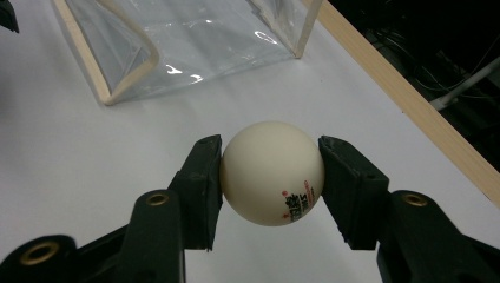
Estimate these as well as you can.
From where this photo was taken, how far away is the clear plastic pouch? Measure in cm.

About 28 cm.

